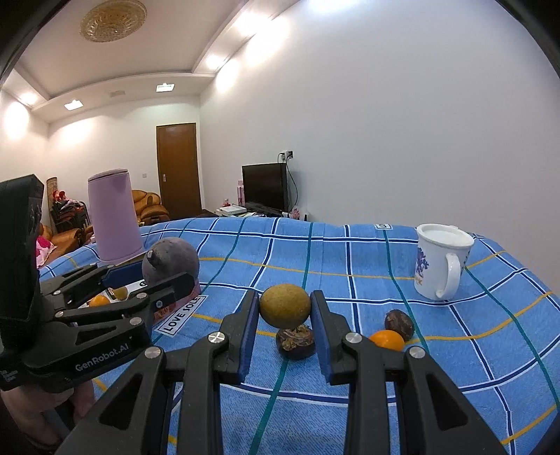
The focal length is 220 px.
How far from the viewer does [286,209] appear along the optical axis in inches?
74.72

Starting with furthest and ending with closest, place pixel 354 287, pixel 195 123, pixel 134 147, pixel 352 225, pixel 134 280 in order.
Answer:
pixel 195 123
pixel 134 147
pixel 352 225
pixel 354 287
pixel 134 280

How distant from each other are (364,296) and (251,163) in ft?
7.929

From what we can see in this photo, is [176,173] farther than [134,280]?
Yes

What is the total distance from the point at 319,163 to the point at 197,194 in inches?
134.25

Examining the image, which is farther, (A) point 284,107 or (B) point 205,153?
(B) point 205,153

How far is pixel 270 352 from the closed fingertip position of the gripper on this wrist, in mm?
110

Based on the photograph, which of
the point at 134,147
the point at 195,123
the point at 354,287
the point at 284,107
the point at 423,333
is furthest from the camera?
the point at 195,123

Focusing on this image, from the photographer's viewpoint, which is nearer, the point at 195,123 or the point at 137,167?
the point at 137,167

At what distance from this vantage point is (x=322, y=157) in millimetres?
1571

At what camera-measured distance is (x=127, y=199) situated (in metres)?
0.425

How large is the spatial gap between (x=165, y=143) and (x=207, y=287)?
174.42 inches

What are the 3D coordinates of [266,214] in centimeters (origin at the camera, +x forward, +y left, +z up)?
(206.7, 15.4, 26.0)

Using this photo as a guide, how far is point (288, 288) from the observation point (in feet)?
0.365

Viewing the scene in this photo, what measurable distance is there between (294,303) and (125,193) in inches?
20.47

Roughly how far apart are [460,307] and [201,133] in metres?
4.659

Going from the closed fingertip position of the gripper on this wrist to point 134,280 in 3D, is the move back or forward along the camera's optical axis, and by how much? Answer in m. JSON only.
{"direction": "forward", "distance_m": 0.029}

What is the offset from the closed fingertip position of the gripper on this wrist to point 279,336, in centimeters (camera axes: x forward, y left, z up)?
(7.2, 0.4, -5.9)

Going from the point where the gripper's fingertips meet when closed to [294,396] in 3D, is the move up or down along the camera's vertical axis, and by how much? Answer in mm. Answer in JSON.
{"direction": "down", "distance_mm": 95}

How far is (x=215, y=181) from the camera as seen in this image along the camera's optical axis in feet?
11.596

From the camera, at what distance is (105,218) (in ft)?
1.243

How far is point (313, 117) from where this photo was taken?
4.997 ft

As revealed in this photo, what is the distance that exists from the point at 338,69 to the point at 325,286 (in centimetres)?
164.5

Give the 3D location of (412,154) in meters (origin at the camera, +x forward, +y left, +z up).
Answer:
(1.006, -0.750, 0.504)

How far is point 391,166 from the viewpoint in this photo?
3.743 feet

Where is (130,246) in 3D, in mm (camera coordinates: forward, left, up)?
(439, 381, -13)

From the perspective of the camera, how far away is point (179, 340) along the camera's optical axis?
0.212 m
